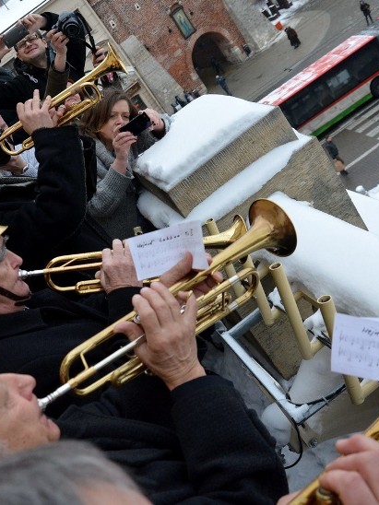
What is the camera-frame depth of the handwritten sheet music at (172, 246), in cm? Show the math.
Edge pixels: (131, 256), (204, 243)
Real span parallel to the image plane ~ 29.4 cm
Span in pixels = sqrt((204 - 131)**2 + (256 - 243)**2) = 74 px
Focal length ~ 520 px
Depth = focal length * real span / span in pixels = 520 * 29.4 / 74 = 206.6 cm
